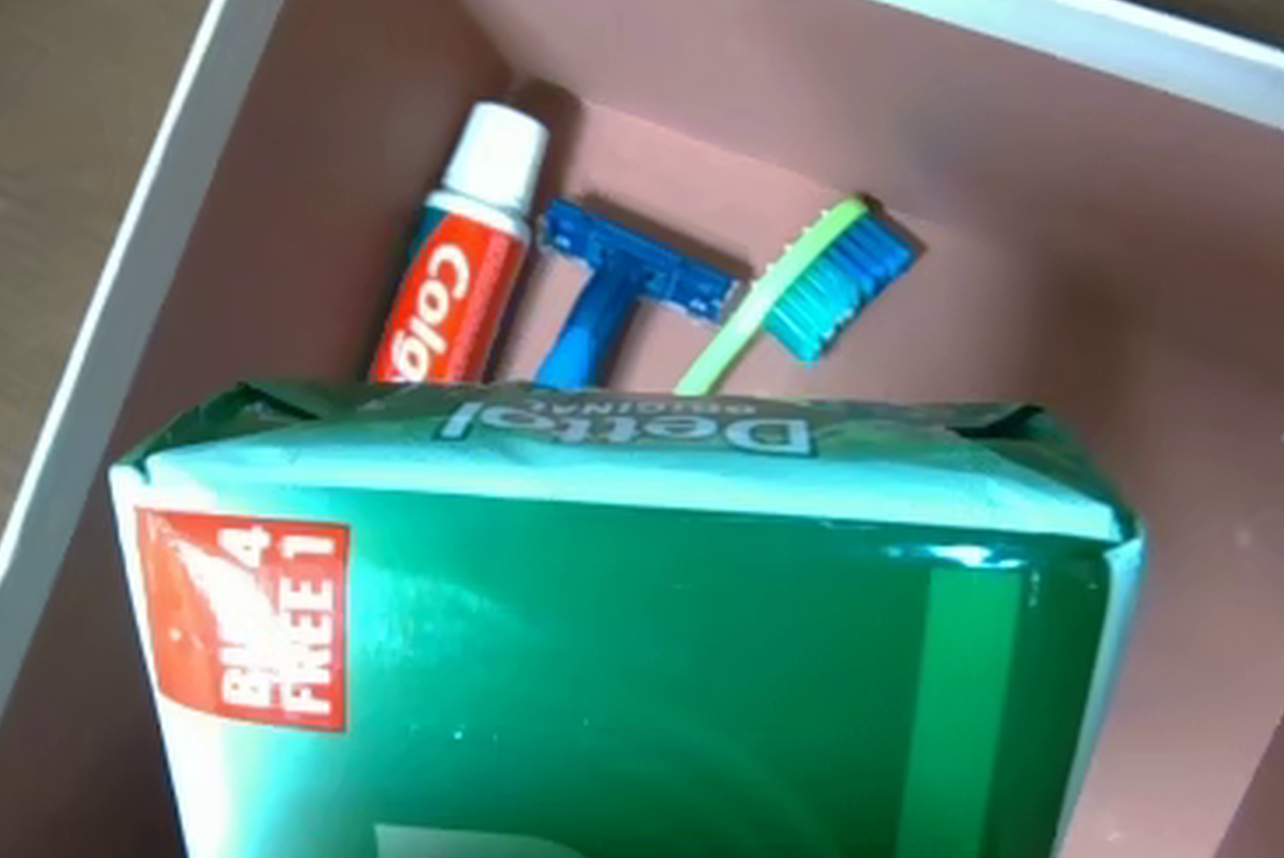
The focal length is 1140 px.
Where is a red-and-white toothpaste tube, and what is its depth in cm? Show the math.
Pixel: (474, 236)
Endpoints: (418, 236), (521, 270)
Size in pixels = sqrt((521 - 418)**2 + (270 - 236)**2) = 108 px
Real size ~ 2.1 cm
Distance = focal length * real size / size in pixels = 1140 * 2.1 / 108 = 22.2 cm
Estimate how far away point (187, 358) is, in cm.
17.8
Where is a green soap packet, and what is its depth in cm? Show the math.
Pixel: (635, 663)
Endpoints: (176, 793), (1072, 793)
Size in pixels = 1072 - 176 = 896 px
Real size ~ 4.9 cm
Distance = focal length * real size / size in pixels = 1140 * 4.9 / 896 = 6.2 cm
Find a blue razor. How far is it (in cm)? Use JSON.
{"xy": [635, 267], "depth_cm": 22.2}
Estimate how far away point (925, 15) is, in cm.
14.2
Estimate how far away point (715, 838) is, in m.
0.060
